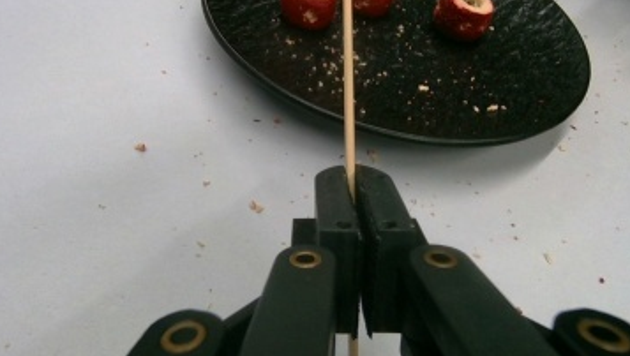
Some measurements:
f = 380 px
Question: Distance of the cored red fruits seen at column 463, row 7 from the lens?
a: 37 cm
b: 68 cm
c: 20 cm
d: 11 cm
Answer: c

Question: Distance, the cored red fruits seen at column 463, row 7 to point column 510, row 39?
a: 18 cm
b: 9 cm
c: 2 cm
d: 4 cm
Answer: d

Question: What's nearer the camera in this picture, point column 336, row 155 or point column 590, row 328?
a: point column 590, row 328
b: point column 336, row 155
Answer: a

